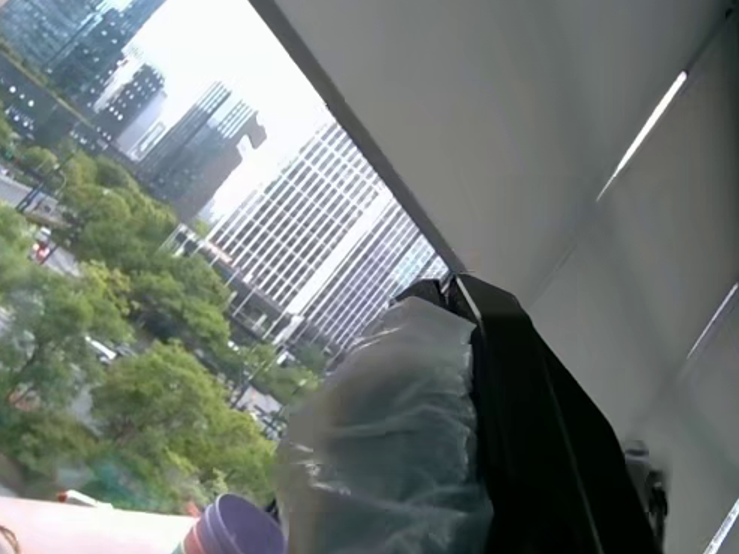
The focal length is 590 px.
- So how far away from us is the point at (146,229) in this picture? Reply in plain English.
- From the lens, the point at (146,229) is about 95.7 cm away.
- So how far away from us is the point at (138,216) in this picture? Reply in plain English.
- From the lens, the point at (138,216) is about 94.6 cm away.
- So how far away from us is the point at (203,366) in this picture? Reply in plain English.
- From the lens, the point at (203,366) is about 106.8 cm away.
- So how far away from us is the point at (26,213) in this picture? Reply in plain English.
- From the lens, the point at (26,213) is about 85.7 cm away.
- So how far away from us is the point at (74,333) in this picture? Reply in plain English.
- From the lens, the point at (74,333) is about 93.9 cm away.
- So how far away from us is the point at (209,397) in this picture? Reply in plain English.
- From the lens, the point at (209,397) is about 108.0 cm away.
